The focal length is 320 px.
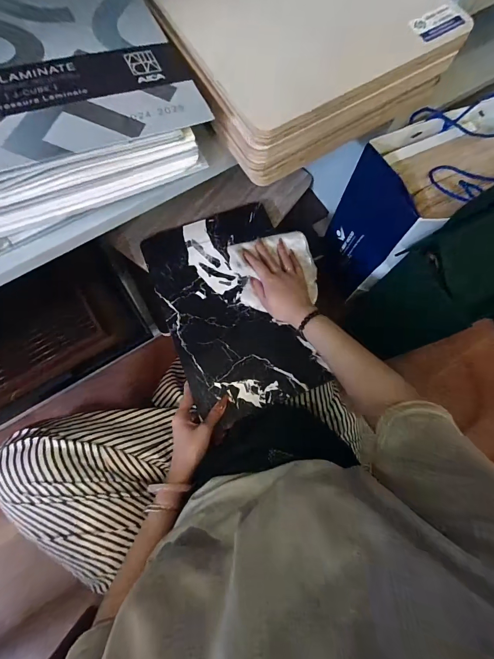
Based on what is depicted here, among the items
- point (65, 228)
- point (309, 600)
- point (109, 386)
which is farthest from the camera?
point (109, 386)

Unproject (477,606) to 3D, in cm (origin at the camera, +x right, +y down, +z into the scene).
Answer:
(10.6, 12.8, 15.0)

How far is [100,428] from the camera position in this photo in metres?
0.498

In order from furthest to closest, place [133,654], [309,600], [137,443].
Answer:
[137,443], [133,654], [309,600]

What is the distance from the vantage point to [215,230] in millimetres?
616

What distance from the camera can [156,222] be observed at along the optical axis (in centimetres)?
64.5

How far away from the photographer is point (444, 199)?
45.7cm

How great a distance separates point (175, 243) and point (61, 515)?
0.459 meters

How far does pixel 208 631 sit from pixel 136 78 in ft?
1.403

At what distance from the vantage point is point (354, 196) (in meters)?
0.552

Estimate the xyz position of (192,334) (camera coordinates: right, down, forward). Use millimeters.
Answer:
(-93, 9, 550)

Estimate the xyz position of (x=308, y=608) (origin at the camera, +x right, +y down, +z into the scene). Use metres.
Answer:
(0.037, 0.169, 0.197)

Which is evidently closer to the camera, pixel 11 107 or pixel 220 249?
pixel 11 107

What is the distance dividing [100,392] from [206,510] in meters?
0.415

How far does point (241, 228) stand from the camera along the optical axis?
62.4 centimetres

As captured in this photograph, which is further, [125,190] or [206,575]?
[125,190]

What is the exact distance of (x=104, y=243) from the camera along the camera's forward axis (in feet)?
2.008

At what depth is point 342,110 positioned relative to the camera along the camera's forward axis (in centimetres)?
30.6

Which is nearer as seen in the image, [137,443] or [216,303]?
[137,443]

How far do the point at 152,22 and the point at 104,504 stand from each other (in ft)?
1.856

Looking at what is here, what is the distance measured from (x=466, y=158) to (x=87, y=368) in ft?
2.332

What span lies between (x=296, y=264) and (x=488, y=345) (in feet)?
1.618

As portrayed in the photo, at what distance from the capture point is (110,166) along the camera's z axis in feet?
0.892
